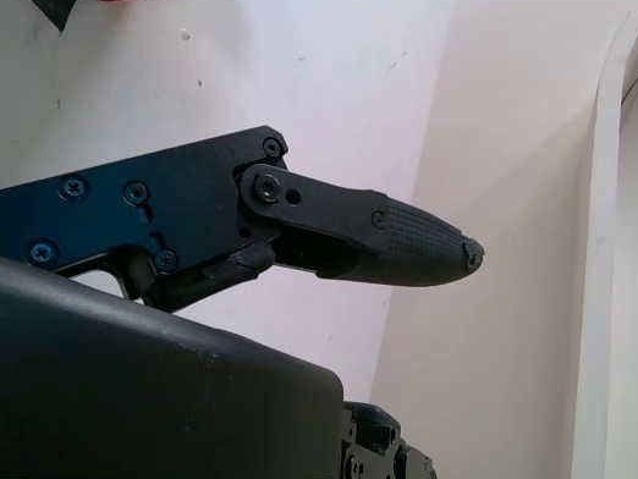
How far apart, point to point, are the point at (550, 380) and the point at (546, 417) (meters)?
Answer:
0.059
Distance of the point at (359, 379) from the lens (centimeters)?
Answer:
66.4
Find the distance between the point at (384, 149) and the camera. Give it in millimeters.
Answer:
622
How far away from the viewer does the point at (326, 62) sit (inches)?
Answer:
17.4
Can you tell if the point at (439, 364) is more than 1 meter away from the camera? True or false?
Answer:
False
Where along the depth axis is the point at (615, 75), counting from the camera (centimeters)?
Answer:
84.0
